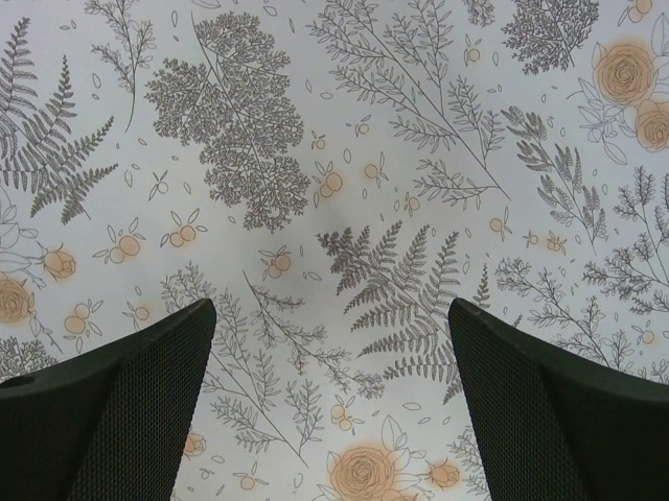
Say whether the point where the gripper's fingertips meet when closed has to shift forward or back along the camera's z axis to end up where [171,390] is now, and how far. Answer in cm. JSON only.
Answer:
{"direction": "back", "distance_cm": 4.0}

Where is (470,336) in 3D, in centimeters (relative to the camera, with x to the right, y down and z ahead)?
(4.2, 2.5, 12.6)

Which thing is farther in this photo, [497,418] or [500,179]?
[500,179]

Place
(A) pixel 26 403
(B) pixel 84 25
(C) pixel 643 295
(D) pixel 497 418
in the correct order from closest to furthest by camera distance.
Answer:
(A) pixel 26 403
(D) pixel 497 418
(B) pixel 84 25
(C) pixel 643 295

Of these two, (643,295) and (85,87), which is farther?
(643,295)

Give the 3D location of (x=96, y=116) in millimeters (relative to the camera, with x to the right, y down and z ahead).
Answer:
(-143, -83, 244)

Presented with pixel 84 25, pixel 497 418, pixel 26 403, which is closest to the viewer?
pixel 26 403

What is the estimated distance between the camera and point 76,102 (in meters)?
0.242

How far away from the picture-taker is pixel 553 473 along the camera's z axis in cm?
7.8

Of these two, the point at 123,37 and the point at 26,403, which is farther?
the point at 123,37

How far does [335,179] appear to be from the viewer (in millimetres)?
256

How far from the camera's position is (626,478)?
6.1cm

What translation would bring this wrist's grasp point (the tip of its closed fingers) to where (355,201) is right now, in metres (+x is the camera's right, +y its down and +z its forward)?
(0.015, -0.052, 0.109)

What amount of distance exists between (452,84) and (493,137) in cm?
4.3

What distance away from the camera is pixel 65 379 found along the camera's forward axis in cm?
7.5

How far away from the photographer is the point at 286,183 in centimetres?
25.4

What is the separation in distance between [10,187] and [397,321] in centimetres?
25.2

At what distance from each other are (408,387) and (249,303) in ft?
0.388

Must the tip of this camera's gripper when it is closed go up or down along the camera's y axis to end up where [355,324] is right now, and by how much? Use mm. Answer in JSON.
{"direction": "down", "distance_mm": 25}

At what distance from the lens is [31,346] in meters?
0.254

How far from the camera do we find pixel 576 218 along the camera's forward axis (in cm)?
26.8

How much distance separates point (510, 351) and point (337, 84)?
204mm

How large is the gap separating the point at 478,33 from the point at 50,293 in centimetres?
31.1

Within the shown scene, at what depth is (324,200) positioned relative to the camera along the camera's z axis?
10.11 inches

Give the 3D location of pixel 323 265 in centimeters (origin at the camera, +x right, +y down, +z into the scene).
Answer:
(-0.7, 0.7, 26.1)

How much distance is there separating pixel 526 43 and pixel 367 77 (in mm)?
103

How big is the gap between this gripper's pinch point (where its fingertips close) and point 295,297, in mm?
115
